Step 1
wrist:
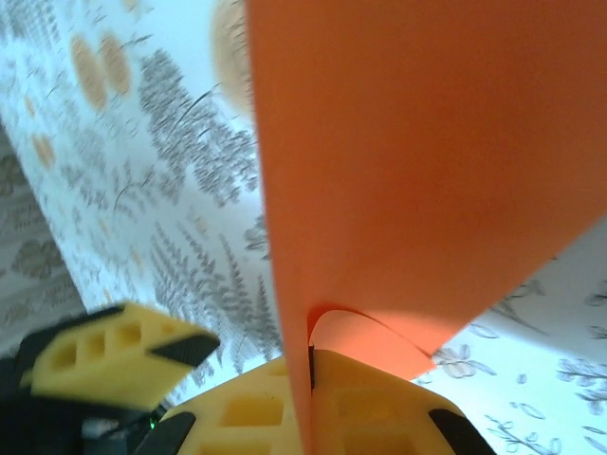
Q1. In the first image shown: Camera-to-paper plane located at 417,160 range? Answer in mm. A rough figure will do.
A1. 88 mm

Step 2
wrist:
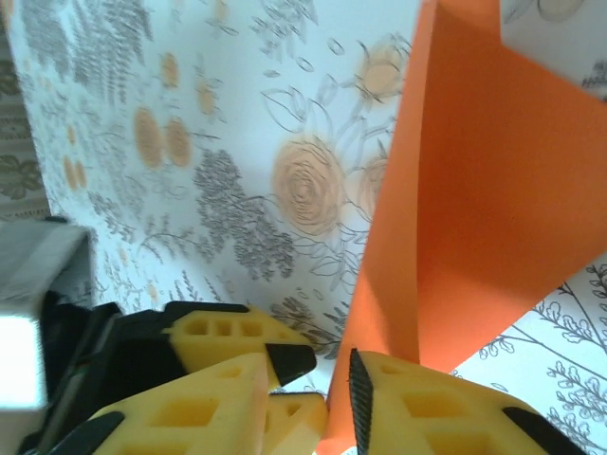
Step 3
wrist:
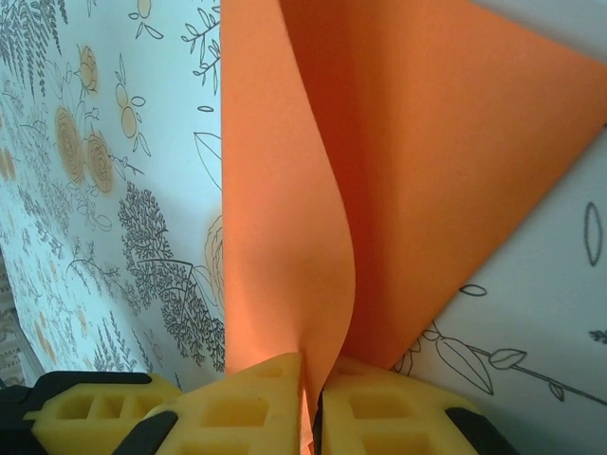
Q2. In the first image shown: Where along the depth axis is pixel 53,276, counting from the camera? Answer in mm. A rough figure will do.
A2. 610 mm

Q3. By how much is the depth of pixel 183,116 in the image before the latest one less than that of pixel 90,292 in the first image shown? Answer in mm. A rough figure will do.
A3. 271 mm

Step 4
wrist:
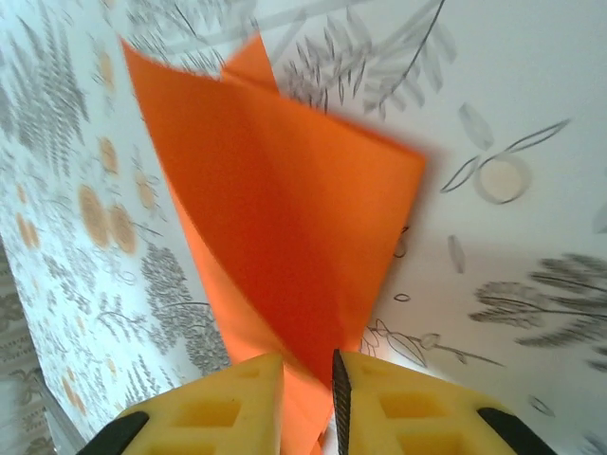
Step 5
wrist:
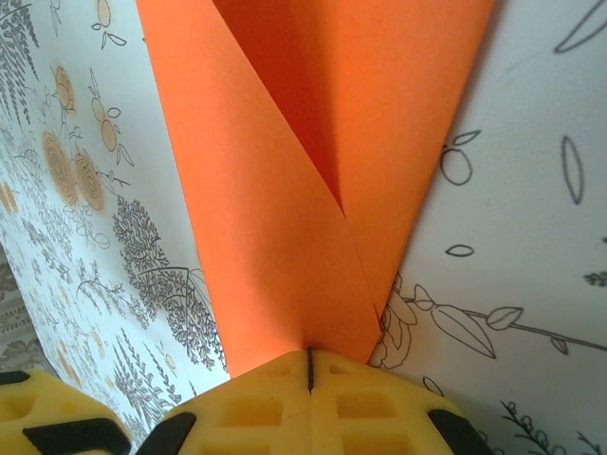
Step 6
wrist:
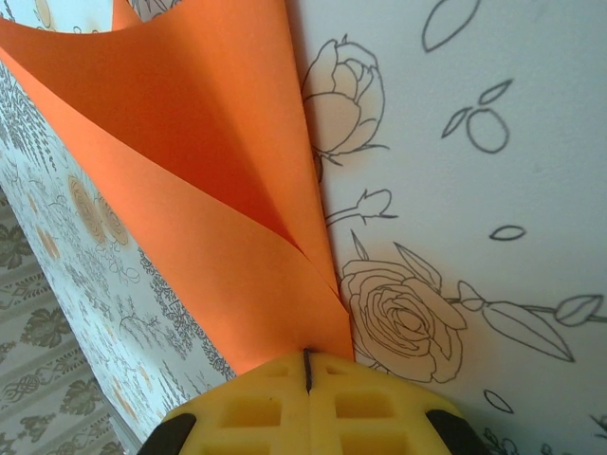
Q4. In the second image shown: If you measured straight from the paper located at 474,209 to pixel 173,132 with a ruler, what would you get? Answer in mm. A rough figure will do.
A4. 179 mm

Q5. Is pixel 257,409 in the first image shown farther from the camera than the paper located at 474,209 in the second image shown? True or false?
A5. false

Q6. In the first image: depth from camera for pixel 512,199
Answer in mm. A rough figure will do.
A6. 77 mm

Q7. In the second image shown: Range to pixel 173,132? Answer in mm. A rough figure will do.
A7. 219 mm

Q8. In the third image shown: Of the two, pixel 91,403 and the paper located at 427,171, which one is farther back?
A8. pixel 91,403

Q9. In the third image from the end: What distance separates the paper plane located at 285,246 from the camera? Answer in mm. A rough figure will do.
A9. 102 mm

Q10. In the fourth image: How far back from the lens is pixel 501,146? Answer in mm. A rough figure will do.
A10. 70 mm

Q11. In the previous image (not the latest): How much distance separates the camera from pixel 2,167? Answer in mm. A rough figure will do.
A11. 302 mm

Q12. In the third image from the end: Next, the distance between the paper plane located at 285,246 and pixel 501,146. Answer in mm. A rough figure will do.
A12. 57 mm

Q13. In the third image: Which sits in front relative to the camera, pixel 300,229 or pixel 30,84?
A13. pixel 300,229

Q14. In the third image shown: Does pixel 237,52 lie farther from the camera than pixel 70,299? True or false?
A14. false

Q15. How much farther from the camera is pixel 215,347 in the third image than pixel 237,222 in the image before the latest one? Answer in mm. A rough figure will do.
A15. 52 mm

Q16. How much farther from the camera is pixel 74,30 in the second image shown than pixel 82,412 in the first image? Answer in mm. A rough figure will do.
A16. 145 mm

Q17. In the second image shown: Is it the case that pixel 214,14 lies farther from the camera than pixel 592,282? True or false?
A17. true

